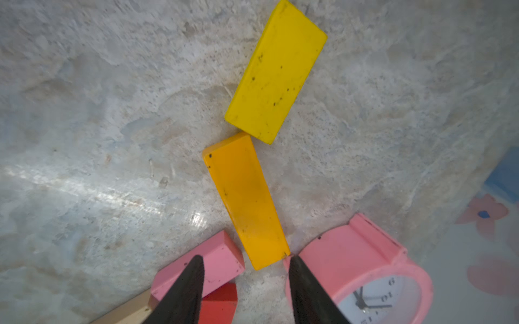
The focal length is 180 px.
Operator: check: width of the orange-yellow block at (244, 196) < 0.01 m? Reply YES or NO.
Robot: NO
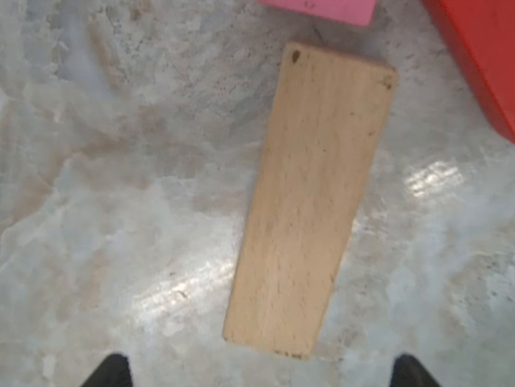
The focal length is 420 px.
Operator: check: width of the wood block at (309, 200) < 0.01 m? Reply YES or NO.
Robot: NO
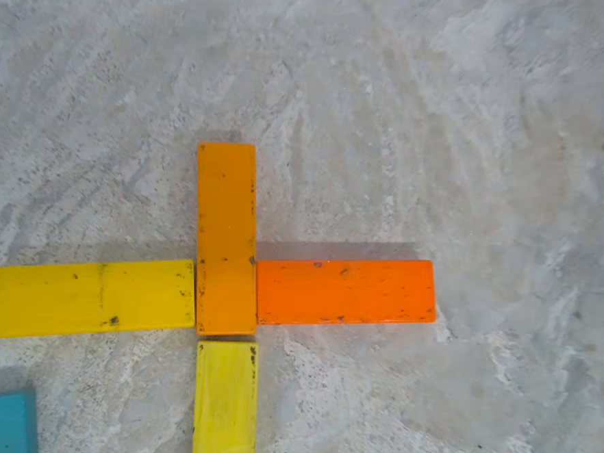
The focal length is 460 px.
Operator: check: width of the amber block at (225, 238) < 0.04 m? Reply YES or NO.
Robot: YES
